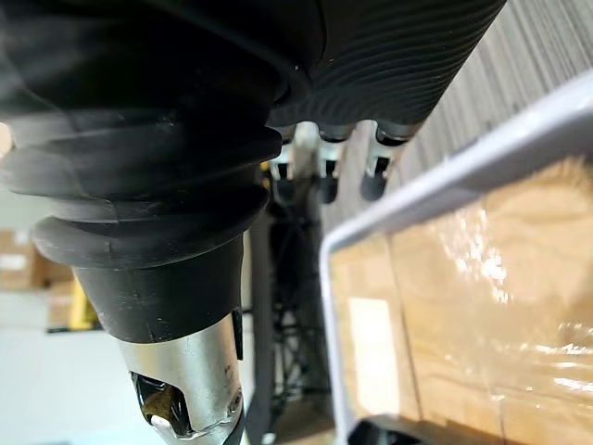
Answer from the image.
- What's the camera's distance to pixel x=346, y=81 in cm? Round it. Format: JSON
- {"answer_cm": 8}
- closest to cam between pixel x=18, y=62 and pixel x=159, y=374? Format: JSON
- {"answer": "pixel x=18, y=62"}
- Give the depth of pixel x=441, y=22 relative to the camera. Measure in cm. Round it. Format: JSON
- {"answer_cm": 6}
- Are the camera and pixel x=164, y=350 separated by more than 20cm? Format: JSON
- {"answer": false}
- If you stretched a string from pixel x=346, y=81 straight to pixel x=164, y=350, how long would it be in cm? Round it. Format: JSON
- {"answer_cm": 8}
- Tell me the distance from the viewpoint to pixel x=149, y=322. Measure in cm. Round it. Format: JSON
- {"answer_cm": 6}
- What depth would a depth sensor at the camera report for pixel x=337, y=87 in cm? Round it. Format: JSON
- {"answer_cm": 8}
